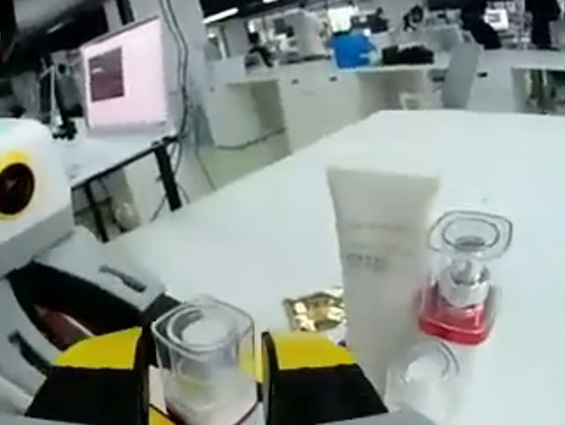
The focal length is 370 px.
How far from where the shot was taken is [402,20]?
184.49 inches

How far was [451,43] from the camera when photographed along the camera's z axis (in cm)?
289.5

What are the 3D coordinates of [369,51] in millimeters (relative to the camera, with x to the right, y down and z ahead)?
(689, -1159, 2542)

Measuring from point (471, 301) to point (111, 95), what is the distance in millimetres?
843

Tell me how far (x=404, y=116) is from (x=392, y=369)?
3.369 feet

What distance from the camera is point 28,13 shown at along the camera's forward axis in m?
0.70

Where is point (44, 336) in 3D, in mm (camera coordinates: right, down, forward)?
(-92, 54, 123)

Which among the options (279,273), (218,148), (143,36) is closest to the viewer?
(279,273)

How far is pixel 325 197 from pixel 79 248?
0.51m

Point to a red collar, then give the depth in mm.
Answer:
(460, 281), 155 mm

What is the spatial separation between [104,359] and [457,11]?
17.640ft

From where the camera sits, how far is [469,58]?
183.3 cm

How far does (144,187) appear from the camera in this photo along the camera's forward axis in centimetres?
212.8

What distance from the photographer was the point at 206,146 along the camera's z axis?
13.586ft

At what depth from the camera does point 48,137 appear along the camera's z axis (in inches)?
5.18

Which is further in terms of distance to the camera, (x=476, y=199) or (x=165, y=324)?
(x=476, y=199)

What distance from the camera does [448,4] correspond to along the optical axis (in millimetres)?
4124

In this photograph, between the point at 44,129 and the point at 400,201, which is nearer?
the point at 44,129
